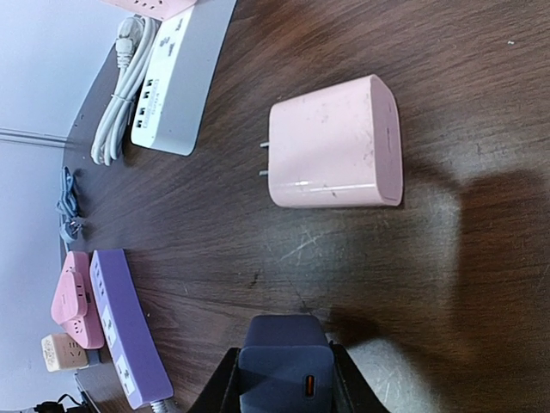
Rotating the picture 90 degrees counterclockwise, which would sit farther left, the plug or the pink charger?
the pink charger
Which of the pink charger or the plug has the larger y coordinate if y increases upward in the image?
the pink charger
